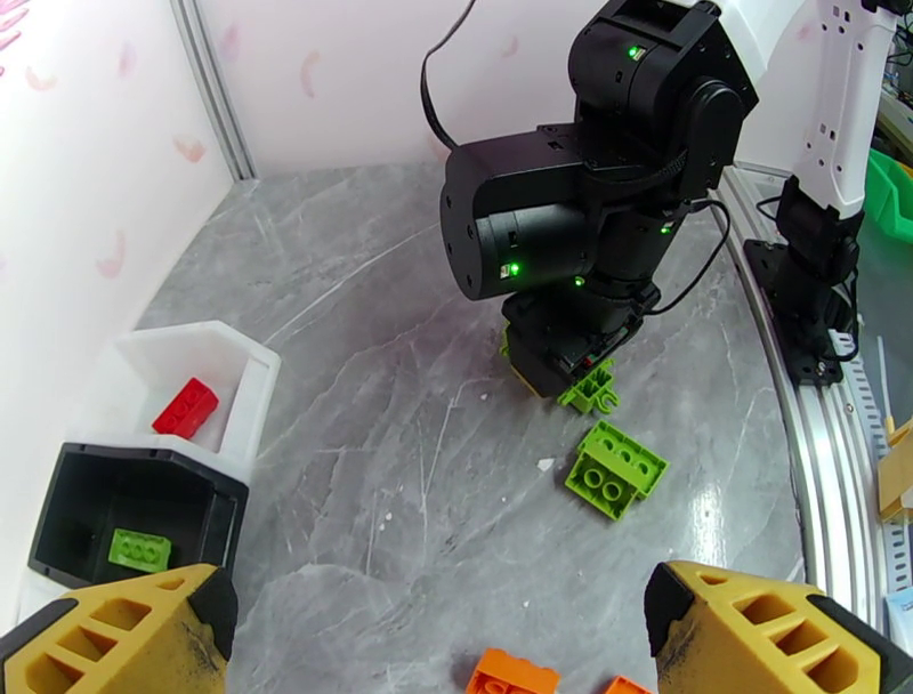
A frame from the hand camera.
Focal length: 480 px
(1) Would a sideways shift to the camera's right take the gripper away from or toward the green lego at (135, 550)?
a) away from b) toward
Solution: a
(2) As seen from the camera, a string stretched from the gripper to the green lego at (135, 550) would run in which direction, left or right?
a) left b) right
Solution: a
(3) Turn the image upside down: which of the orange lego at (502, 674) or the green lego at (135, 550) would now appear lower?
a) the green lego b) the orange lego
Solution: a
